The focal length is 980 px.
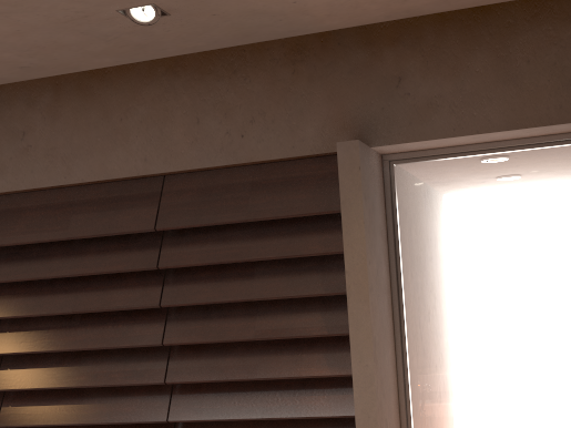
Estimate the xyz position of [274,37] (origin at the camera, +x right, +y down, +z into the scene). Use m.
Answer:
(-0.05, -0.79, 4.50)

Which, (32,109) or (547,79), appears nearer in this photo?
(547,79)

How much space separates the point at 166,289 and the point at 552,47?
2114mm

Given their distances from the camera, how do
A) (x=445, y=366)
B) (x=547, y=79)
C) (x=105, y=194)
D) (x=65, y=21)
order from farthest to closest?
(x=105, y=194), (x=445, y=366), (x=547, y=79), (x=65, y=21)

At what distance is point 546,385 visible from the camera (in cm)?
458

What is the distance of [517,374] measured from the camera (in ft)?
15.2

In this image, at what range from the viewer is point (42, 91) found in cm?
518

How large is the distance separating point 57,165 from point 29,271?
57cm

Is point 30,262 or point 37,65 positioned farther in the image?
point 30,262

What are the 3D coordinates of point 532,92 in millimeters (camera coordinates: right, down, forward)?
(1086, -529, 4432)

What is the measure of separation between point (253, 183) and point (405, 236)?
786 mm

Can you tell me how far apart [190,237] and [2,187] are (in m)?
1.12

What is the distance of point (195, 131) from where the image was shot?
4901 millimetres

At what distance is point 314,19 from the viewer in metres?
4.29

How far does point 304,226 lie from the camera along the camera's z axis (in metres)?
4.69

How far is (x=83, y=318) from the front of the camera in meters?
5.02

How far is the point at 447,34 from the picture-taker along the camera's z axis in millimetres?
4563

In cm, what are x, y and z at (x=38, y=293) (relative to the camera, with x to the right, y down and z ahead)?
(-129, 41, 508)

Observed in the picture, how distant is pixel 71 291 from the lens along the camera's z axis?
16.5 ft

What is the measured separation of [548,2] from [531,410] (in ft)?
6.06

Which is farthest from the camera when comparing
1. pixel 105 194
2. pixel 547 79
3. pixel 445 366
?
pixel 105 194

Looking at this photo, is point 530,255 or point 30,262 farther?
point 30,262

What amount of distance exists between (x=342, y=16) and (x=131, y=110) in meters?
1.30
